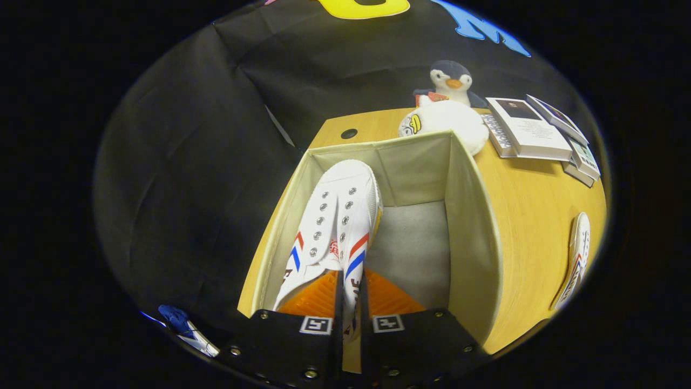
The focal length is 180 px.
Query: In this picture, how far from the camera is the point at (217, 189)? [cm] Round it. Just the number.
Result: 59
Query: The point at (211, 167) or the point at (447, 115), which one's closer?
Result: point at (447, 115)
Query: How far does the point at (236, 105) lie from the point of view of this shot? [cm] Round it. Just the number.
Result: 55
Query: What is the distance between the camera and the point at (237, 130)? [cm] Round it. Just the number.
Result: 61
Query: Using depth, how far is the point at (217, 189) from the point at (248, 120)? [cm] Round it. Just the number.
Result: 38
